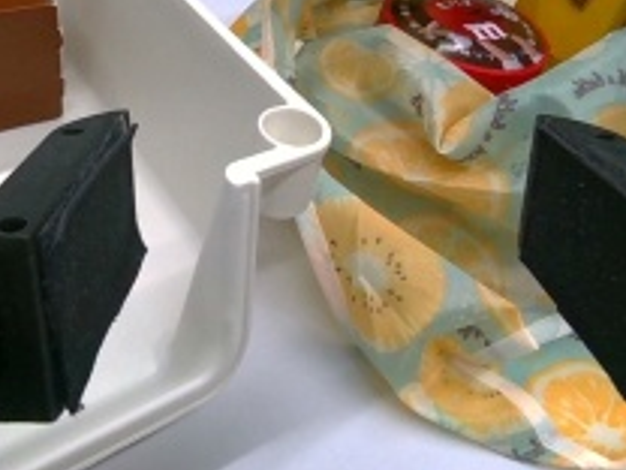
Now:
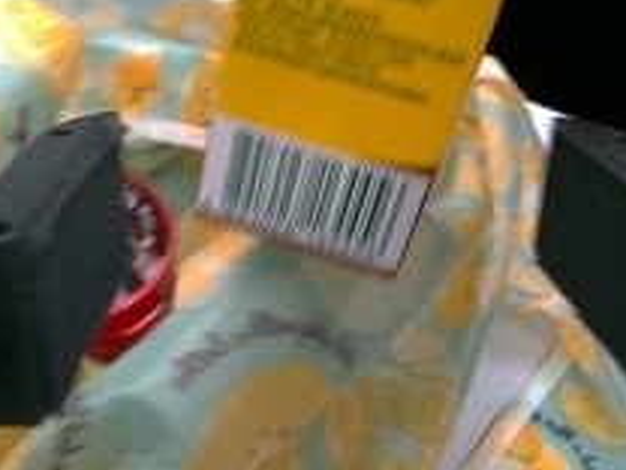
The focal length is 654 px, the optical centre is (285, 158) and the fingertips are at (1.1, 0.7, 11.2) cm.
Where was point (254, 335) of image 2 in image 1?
[620, 83]
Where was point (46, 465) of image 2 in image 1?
[483, 131]
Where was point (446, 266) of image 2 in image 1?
out of view
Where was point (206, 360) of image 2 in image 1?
[592, 86]
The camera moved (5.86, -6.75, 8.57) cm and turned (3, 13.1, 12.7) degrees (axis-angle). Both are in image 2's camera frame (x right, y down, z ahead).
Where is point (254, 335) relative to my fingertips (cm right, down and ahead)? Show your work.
Match in image 1: (620, 83)
Lens distortion: small
Without the rotation = (620, 83) rotated by (-3, -13.1, -12.7) degrees = (430, 72)
Disparity in y = 72 - 335 = -263 px
Pixels from centre = 72 - 158 = -86 px
Depth = (focal length * move down - pixels from centre * move ahead) / disparity = (654 * (-6.75) - (-86) * 8.57) / (-263) = (-4414.5 - (-737.02)) / (-263) = -3677.48 / (-263) = 14.0 cm
Right of the camera = (x - centre x) * depth / focal length = (254 - 285) * 14.0 / 654 = -0.7 cm
Down from the camera = (y - centre y) * depth / focal length = (335 - 158) * 14.0 / 654 = 3.8 cm
From the fingertips = (right, down, depth) - fingertips = (-0.7, 3.8, 14.0) - (1.1, 0.7, 11.2) = (-1.8, 3.1, 2.8) cm
Between the fingers? no
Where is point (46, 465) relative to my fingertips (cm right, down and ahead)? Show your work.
Match in image 1: (483, 131)
Lens distortion: small
Without the rotation = (483, 131) rotated by (-3, -13.1, -12.7) degrees = (322, 141)
Disparity in y = 141 - 465 = -324 px
Pixels from centre = 141 - 158 = -17 px
Depth = (focal length * move down - pixels from centre * move ahead) / disparity = (654 * (-6.75) - (-17) * 8.57) / (-324) = (-4414.5 - (-145.69)) / (-324) = -4268.81 / (-324) = 13.2 cm
Right of the camera = (x - centre x) * depth / focal length = (46 - 285) * 13.2 / 654 = -4.8 cm
Down from the camera = (y - centre y) * depth / focal length = (465 - 158) * 13.2 / 654 = 6.2 cm
From the fingertips = (right, down, depth) - fingertips = (-4.8, 6.2, 13.2) - (1.1, 0.7, 11.2) = (-5.9, 5.5, 2.0) cm
Between the fingers? no
